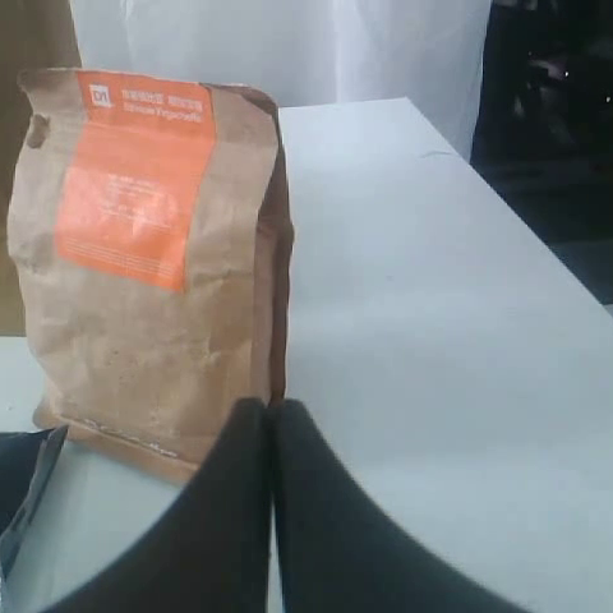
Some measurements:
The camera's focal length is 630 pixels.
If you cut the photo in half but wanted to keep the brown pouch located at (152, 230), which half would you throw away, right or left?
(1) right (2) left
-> (1) right
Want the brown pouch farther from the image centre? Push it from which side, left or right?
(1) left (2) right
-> (2) right
